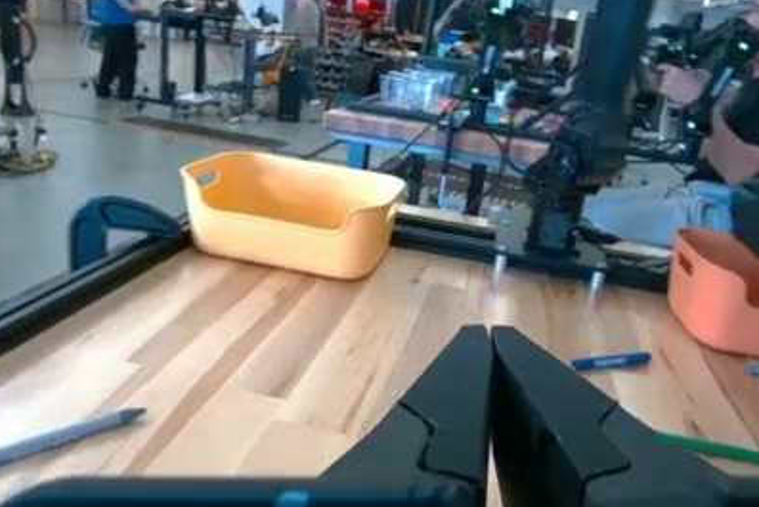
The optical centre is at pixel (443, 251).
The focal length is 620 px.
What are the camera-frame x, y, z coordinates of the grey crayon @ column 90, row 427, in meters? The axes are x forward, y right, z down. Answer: (0.336, -0.192, 0.097)
